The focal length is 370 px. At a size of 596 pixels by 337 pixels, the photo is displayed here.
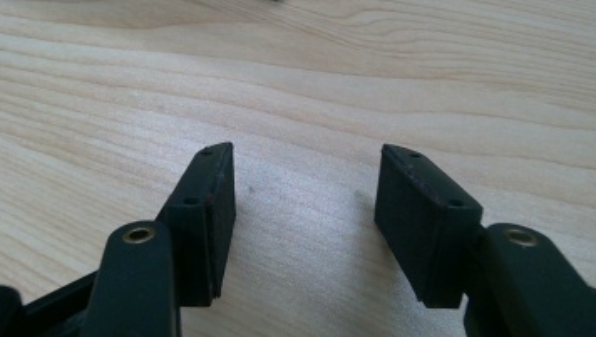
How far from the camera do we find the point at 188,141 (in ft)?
0.393

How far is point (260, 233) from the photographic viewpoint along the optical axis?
106 millimetres

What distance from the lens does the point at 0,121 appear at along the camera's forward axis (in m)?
0.120

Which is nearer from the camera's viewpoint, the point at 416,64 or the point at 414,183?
the point at 414,183

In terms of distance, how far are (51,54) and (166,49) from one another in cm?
4.5

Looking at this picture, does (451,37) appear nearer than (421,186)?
No

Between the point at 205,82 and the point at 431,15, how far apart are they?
0.100 meters

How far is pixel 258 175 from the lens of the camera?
0.115 metres

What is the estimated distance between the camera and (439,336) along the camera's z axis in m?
0.096

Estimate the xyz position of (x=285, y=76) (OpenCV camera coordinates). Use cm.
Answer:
(-0.5, -3.4, 13.6)

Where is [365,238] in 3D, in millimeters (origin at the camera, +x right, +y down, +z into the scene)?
(20, 20, 108)

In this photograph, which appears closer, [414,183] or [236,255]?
[414,183]

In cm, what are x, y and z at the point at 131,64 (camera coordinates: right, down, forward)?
(-6.4, -4.0, 13.5)

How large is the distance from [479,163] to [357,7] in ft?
0.273

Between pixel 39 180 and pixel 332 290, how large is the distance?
0.096 m

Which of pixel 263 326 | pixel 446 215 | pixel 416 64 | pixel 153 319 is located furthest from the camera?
pixel 416 64

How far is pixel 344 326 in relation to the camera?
96mm

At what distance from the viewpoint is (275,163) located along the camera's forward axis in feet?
0.386

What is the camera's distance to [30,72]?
13.1cm

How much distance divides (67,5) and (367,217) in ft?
0.499

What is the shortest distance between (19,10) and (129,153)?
0.094 metres

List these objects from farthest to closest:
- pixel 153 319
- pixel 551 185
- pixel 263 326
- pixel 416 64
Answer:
1. pixel 416 64
2. pixel 551 185
3. pixel 263 326
4. pixel 153 319

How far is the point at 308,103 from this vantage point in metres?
0.130
